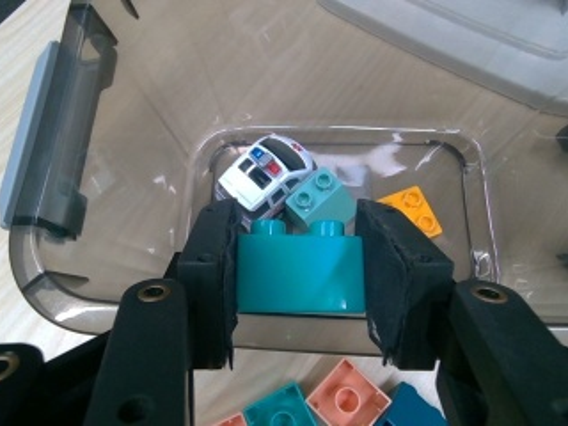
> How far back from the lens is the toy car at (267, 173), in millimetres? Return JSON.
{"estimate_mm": 222}
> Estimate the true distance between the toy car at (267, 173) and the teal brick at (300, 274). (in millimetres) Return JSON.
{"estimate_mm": 129}
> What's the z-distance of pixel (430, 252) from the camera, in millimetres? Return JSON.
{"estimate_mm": 79}
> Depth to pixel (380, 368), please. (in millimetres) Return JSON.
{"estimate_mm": 224}
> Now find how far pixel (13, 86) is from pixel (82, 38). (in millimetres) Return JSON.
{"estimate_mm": 207}
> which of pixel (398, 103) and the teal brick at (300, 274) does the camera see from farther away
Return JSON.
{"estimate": "pixel (398, 103)"}
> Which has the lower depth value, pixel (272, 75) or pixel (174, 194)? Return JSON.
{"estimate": "pixel (174, 194)"}
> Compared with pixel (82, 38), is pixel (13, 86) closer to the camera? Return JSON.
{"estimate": false}
